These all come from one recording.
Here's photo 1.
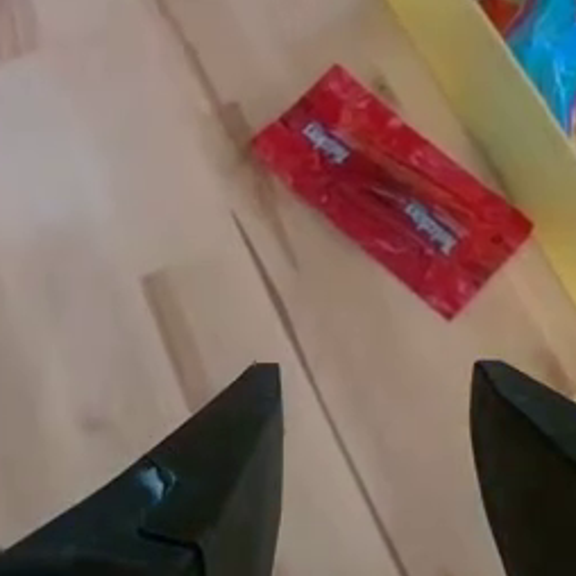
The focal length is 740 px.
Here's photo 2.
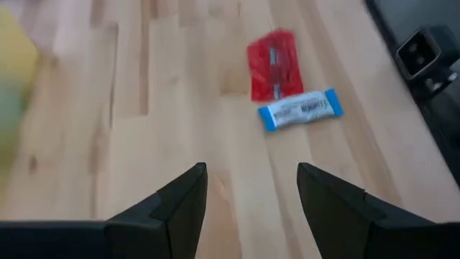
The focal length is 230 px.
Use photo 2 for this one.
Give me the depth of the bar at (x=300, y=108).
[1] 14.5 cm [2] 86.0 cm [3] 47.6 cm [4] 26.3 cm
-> [4] 26.3 cm
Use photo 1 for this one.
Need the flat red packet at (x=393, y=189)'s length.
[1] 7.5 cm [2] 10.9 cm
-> [2] 10.9 cm
